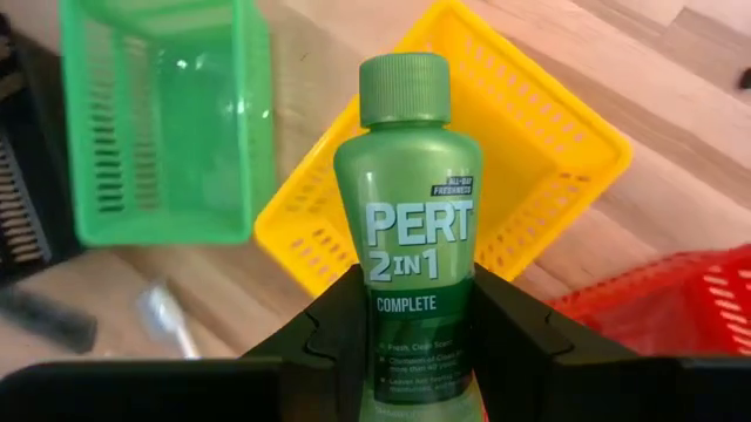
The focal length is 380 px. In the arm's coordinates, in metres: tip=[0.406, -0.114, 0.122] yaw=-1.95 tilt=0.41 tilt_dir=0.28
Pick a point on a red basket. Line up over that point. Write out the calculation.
Red basket: pixel (671, 308)
Spot straight below the gripper: (419, 276)
Error right in the picture ~ 0.118 m
Error up in the picture ~ -0.038 m
Picture right, in the arm's axes = (cos(yaw), sin(yaw)) = (cos(-1.95), sin(-1.95)) = (-0.370, -0.929)
Picture up, in the arm's axes = (-sin(yaw), cos(yaw)) = (0.929, -0.370)
Move = error right * picture right + error up * picture up = 0.118 * (-0.370, -0.929) + (-0.038) * (0.929, -0.370) = (-0.079, -0.096) m
New position = tip + move = (0.406, -0.114) + (-0.079, -0.096) = (0.327, -0.210) m
Length of the move = sqrt((-0.079)**2 + (-0.096)**2) = 0.124 m
Lined up before moving (within 0.02 m)? 0.124 >= 0.02, so no
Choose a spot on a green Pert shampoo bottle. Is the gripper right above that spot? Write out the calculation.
Green Pert shampoo bottle: pixel (407, 165)
Spot straight below the gripper: (419, 276)
Error right in the picture ~ 0.002 m
Error up in the picture ~ 0.029 m
Picture right, in the arm's axes = (cos(yaw), sin(yaw)) = (cos(-1.95), sin(-1.95)) = (-0.370, -0.929)
Picture up, in the arm's axes = (-sin(yaw), cos(yaw)) = (0.929, -0.370)
Move = error right * picture right + error up * picture up = 0.002 * (-0.370, -0.929) + 0.029 * (0.929, -0.370) = (0.026, -0.013) m
New position = tip + move = (0.406, -0.114) + (0.026, -0.013) = (0.432, -0.127) m
Length of the move = sqrt(0.026**2 + (-0.013)**2) = 0.029 m
Lined up (within 0.02 m)? 0.029 >= 0.02, so no
